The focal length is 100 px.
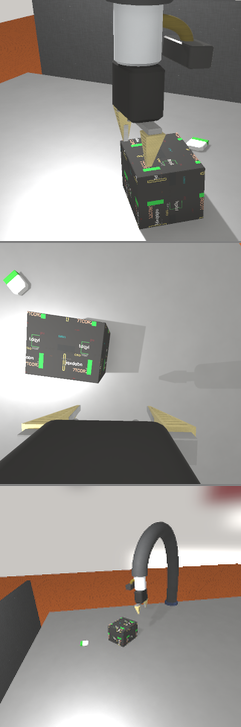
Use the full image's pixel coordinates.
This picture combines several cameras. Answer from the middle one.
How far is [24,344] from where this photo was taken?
22.5cm

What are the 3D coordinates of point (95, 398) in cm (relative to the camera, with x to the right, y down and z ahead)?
(-6.0, 8.4, 24.2)

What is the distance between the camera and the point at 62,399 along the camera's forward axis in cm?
24.2

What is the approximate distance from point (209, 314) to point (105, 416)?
33.6 cm

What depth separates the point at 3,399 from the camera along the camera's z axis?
240 millimetres

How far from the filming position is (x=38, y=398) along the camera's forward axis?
0.241m

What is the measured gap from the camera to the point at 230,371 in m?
0.238

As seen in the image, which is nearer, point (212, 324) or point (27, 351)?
point (27, 351)

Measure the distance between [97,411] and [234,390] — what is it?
0.340m

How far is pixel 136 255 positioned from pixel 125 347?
190mm

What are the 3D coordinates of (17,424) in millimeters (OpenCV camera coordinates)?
(-256, 151, 248)

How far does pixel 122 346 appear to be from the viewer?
22.8 centimetres

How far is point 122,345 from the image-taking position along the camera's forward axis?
0.228 m

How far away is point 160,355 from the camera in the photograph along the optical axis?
232 millimetres

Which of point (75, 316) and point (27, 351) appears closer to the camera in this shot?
point (27, 351)

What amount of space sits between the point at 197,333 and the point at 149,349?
0.114m

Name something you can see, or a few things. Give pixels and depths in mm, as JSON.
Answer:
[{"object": "box", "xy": [66, 347], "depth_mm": 147}, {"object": "plug", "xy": [16, 283], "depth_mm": 201}]

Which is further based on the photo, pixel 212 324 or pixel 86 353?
pixel 212 324
